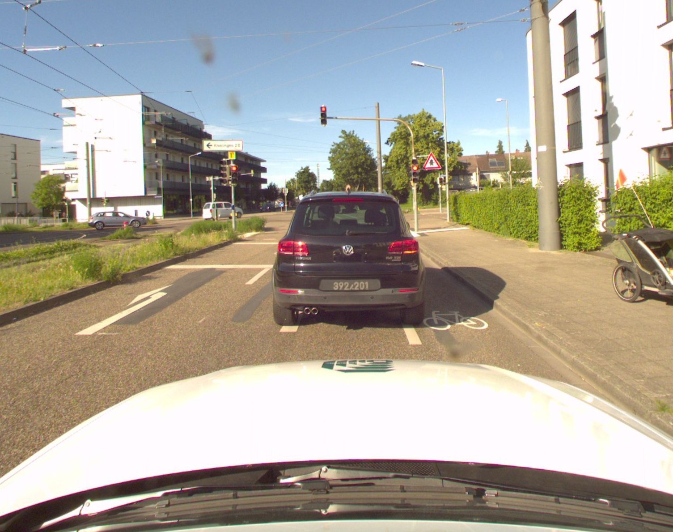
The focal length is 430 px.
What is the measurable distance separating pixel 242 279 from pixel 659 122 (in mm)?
11976

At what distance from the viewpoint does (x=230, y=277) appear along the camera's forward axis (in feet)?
29.5

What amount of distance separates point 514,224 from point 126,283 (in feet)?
36.4

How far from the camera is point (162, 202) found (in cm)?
5678

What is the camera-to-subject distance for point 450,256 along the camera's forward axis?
1056cm

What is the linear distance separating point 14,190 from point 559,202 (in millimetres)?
79373

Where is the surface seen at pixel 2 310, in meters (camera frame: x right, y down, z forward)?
(-4.48, 0.56, 6.19)

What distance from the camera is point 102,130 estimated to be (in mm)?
56064

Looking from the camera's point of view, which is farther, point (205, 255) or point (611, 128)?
point (611, 128)

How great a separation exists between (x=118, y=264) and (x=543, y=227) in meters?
9.72

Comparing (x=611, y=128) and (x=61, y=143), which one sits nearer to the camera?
(x=611, y=128)

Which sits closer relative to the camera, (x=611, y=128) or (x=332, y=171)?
(x=611, y=128)

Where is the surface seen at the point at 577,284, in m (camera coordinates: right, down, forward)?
(3.72, 0.27, 6.69)

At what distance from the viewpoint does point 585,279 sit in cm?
692

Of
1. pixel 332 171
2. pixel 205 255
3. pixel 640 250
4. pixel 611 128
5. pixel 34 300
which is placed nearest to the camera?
pixel 640 250

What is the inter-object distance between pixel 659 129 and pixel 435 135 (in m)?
37.2

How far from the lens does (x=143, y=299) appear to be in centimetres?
719

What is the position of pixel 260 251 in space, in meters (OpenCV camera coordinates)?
(-2.27, -0.47, 13.37)

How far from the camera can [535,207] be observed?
12.2 meters

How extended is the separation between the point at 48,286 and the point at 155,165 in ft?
179

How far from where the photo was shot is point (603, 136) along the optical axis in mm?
14119

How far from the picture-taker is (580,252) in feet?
32.3

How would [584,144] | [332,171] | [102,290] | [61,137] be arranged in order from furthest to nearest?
1. [332,171]
2. [61,137]
3. [584,144]
4. [102,290]
